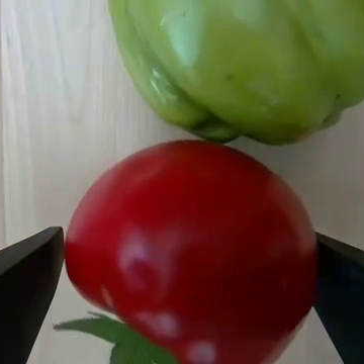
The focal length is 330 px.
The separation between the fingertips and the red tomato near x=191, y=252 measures 1.5 inches.
